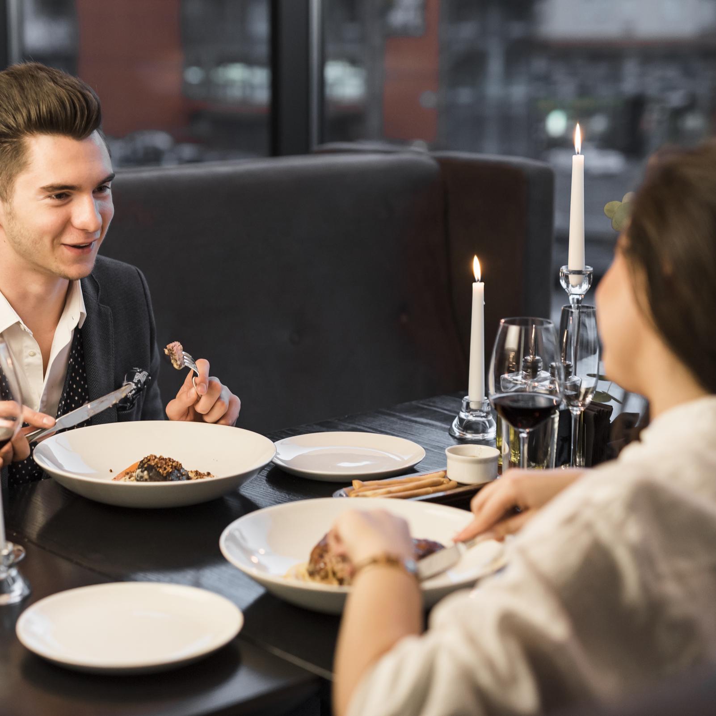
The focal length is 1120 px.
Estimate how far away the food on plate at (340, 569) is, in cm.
117.5
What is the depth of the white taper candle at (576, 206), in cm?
170.6
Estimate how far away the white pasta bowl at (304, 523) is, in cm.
131.0
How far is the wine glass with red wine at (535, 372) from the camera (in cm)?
144.6
